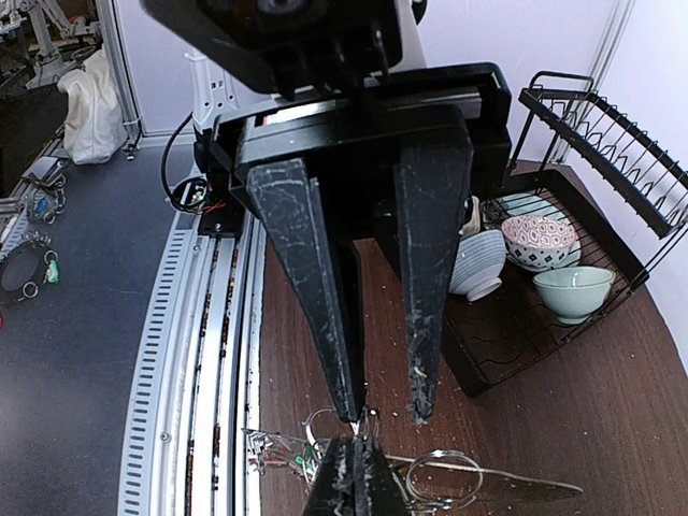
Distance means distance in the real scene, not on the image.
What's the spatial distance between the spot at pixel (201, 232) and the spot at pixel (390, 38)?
approximately 51.6 centimeters
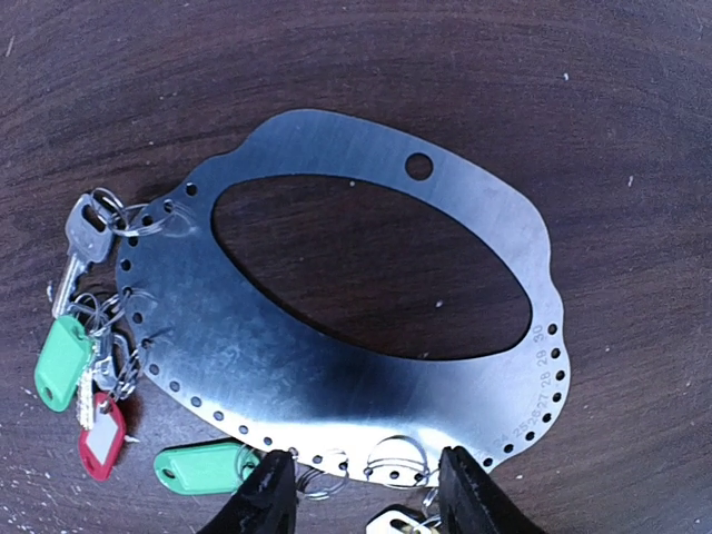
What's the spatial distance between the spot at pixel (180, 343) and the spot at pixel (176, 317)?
approximately 0.9 centimeters
